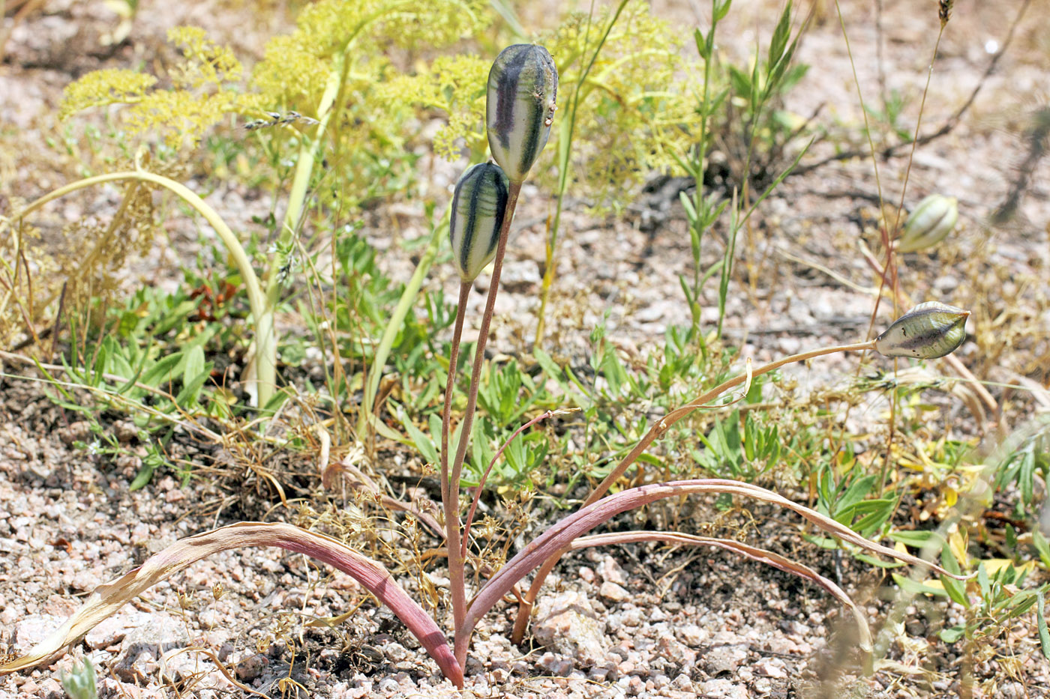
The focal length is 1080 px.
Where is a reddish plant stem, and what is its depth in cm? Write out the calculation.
Pixel: (467, 424)
Edge pixels: (454, 628), (511, 185)
Span in pixels = √((511 - 454)² + (628 - 185)²) = 447 px
True span ≈ 10.4 cm
Depth = focal length · true span / span in pixels = 1080 · 10.4 / 447 = 25.1 cm
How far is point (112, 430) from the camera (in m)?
0.341
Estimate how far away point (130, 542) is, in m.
0.311
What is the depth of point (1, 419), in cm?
33.8
